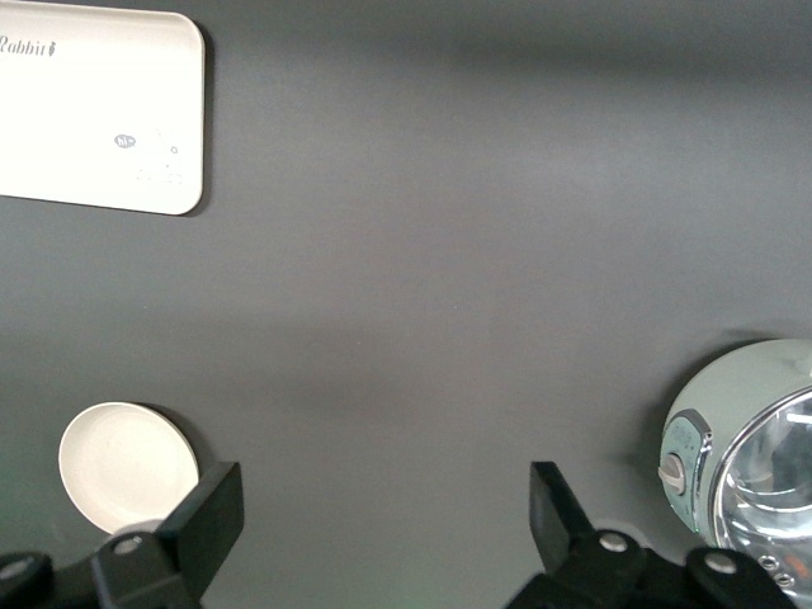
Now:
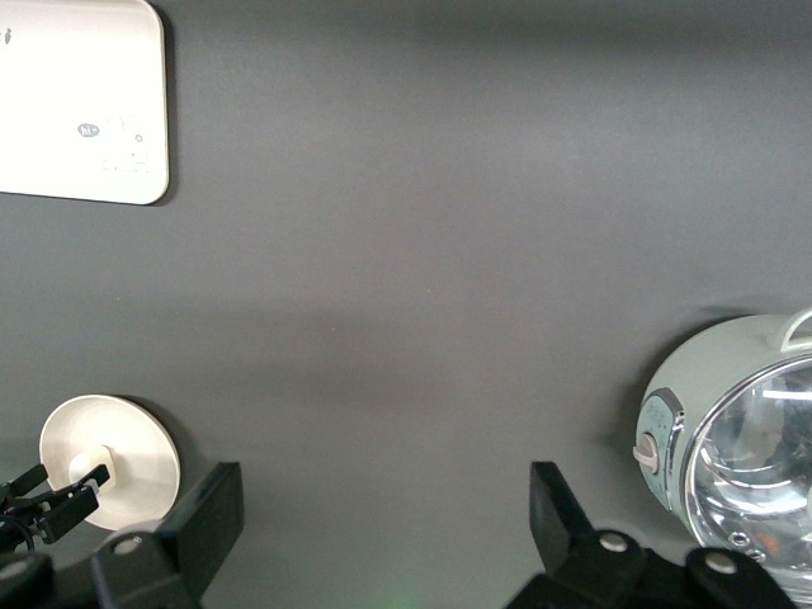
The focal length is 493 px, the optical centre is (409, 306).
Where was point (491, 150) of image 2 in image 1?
[522, 171]
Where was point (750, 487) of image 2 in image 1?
[775, 511]
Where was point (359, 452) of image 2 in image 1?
[380, 466]
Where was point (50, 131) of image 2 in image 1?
[87, 141]
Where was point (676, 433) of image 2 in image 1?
[704, 454]
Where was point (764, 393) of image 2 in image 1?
[789, 417]
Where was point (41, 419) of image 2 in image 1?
[62, 425]
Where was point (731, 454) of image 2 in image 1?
[751, 476]
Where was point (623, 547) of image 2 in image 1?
on the gripper
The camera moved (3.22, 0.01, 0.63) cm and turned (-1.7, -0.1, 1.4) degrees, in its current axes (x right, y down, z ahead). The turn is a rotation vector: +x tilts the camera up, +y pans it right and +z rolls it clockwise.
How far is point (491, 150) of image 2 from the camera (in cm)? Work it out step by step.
Same point in image 1: (522, 171)
Lens distortion: small
Without the rotation = (522, 171) rotated by (1.7, 0.1, -1.4) degrees = (520, 152)
Shift in x = 520 - 491 = 29 px
Pixels from centre = 520 - 409 = 111 px
Depth = (focal length · move right - pixels from centre · move ahead) / shift = (493 · 3.22 - 111 · 0.63) / 29 = (1587.46 - 69.93) / 29 = 1517.53 / 29 = 52.3 cm
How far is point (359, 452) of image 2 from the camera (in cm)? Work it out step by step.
Same point in image 1: (380, 466)
Lens distortion: small
Without the rotation = (380, 466) rotated by (1.7, 0.1, -1.4) degrees = (385, 451)
Shift in x = 385 - 359 = 26 px
Pixels from centre = 385 - 409 = -24 px
Depth = (focal length · move right - pixels from centre · move ahead) / shift = (493 · 3.22 - (-24) · 0.63) / 26 = (1587.46 - (-15.12)) / 26 = 1602.58 / 26 = 61.6 cm
